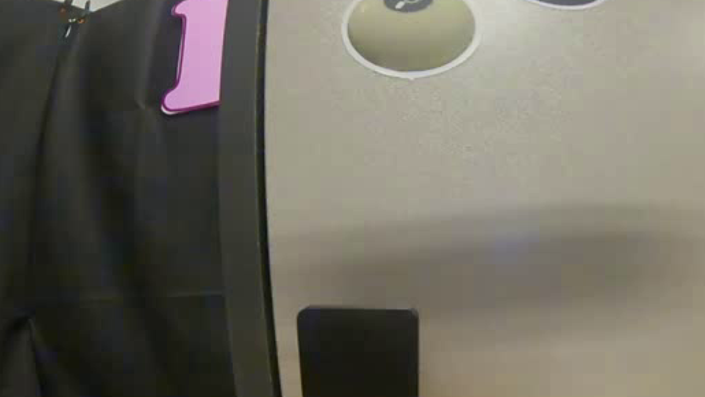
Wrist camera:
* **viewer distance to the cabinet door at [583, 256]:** 13 centimeters
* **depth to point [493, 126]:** 14 centimeters
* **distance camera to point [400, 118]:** 15 centimeters
